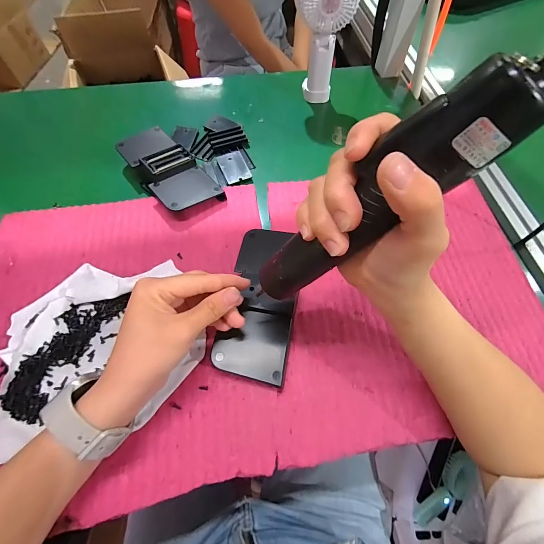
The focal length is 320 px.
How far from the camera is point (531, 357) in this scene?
32.1cm

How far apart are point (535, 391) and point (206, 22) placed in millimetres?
956

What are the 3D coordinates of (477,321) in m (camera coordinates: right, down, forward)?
(0.228, 0.054, 0.339)

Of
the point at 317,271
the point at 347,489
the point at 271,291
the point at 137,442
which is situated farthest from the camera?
the point at 347,489

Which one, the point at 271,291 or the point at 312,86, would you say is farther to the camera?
the point at 312,86

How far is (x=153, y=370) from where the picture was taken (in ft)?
0.814

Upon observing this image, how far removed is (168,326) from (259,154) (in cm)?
31.7

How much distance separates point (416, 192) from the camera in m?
0.133

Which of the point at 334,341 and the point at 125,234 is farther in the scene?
the point at 125,234

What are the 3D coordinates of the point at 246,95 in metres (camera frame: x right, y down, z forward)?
(-0.044, -0.313, 0.532)

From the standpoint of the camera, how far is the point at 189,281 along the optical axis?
0.273 meters

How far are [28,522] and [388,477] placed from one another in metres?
0.834

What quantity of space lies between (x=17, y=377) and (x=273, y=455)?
24.5 centimetres

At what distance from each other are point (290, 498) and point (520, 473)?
0.325m

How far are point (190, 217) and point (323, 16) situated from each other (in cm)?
32.9

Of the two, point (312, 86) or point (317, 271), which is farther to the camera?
point (312, 86)

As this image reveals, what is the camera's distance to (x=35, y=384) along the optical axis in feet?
1.056

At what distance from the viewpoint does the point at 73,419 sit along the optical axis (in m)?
0.244

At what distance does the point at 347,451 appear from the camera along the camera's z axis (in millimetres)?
290

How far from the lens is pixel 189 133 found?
0.482 m

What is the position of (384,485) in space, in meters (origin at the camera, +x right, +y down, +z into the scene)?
(0.290, 0.534, 0.833)

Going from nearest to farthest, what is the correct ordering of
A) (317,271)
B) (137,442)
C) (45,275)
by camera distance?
(317,271) < (137,442) < (45,275)

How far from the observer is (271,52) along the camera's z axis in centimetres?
70.3
